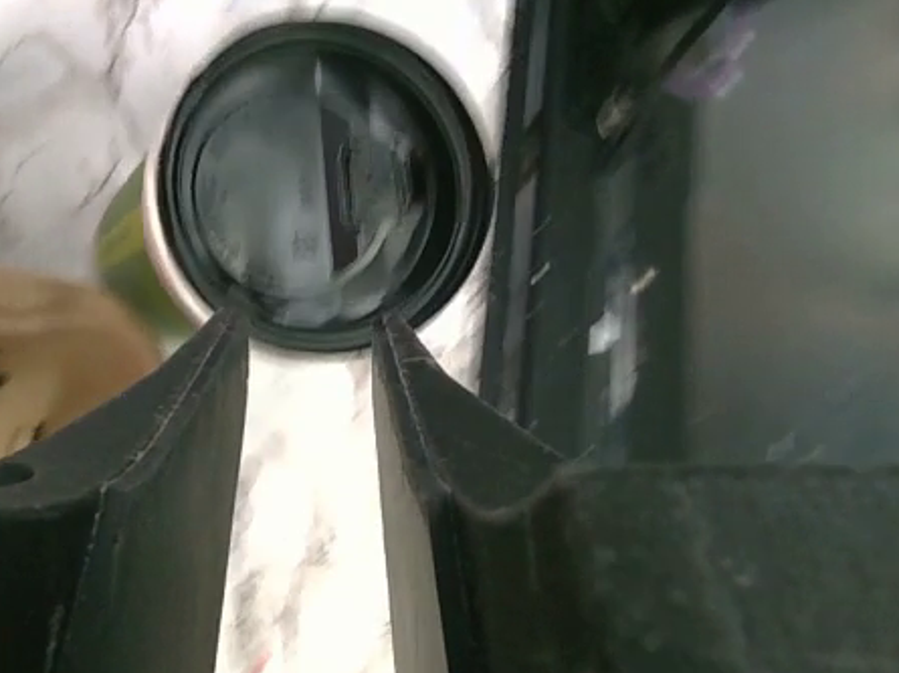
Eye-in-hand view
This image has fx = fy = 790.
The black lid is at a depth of 0.22 m.
